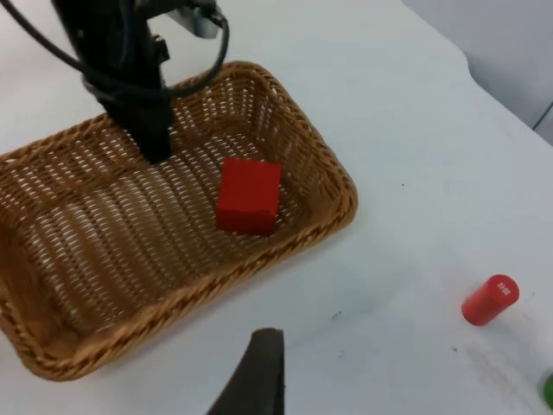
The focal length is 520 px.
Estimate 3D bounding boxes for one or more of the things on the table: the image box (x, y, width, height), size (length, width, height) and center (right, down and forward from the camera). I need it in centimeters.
1. red cylinder: [461, 275, 58, 51]; [2.8, 2.7, 6.0]; [19.3, 8.8, 48.4] cm

